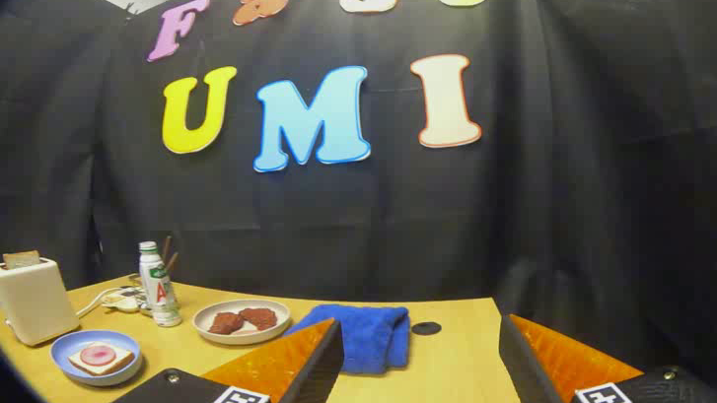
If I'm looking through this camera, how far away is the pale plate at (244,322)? 58.9 cm
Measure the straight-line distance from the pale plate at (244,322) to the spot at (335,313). 23.8 cm
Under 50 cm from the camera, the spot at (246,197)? No
